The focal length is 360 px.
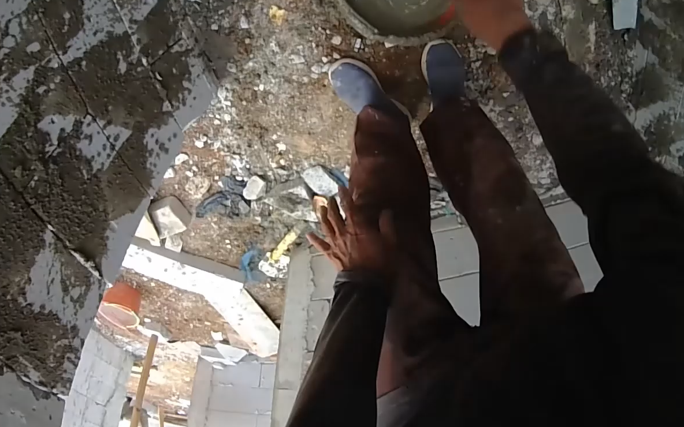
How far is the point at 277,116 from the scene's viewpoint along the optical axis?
1012 mm

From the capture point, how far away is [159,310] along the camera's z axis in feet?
5.964

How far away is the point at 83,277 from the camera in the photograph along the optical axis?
416 mm

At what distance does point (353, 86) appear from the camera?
0.857 meters

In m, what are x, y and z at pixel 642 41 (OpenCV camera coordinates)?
(0.909, -0.485, 0.678)

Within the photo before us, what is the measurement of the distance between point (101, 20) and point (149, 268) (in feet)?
3.891

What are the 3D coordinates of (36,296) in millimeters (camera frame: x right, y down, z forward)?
(-399, 124, 328)

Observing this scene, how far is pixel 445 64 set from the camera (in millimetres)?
819

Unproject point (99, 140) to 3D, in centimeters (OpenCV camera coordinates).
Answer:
(-40.5, -11.0, 48.1)

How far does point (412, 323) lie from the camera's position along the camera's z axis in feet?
1.696

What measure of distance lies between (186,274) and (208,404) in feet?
4.231

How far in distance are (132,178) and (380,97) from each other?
61.3 centimetres

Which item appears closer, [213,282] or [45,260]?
[45,260]

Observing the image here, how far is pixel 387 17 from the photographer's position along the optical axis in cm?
65.2

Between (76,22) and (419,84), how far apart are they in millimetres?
832

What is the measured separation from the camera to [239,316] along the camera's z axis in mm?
1704

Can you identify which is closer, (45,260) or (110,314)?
(45,260)

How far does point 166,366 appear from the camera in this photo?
8.502 ft

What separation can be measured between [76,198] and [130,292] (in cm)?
146.8

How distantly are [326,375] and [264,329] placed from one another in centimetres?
153.8
